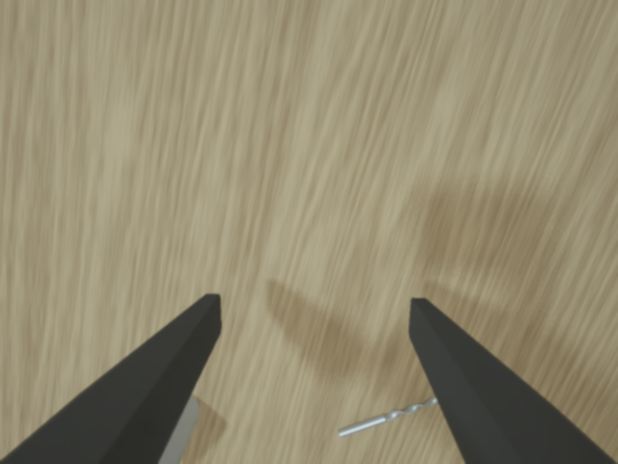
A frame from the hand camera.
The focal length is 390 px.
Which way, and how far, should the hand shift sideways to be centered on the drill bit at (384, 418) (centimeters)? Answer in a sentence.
Laterally, the drill bit at (384, 418) lies away from the gripper tips by 3.5 centimeters right.
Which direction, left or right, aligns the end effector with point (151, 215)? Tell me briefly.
Measured against the claw, point (151, 215) lies left.
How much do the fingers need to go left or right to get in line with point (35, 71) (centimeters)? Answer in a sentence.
The left-right offset of point (35, 71) with respect to the end effector is 11.4 centimeters left.
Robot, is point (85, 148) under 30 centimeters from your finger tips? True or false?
true
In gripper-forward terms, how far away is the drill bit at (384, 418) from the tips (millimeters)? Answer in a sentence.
The remaining forward travel before the fingers are even with the drill bit at (384, 418) is 42 millimeters.
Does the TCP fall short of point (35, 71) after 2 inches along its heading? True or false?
false
